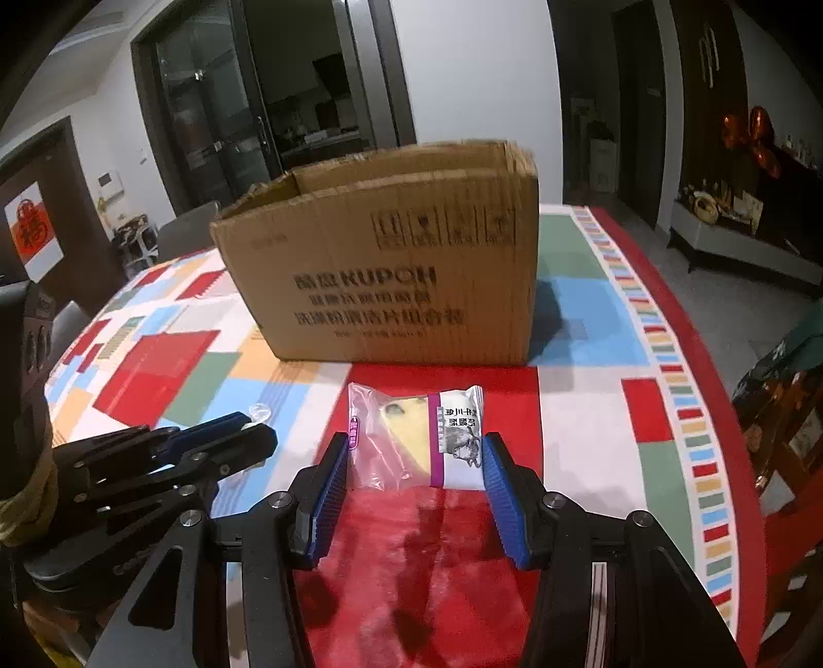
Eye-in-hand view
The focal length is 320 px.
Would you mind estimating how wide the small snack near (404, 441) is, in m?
Maybe 0.033 m.

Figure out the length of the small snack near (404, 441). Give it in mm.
50 mm end to end.

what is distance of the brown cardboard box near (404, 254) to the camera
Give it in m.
Maybe 0.186 m.

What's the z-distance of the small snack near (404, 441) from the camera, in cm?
It's 11.3 cm away.

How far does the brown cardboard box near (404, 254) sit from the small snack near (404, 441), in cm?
Roughly 11.8 cm.

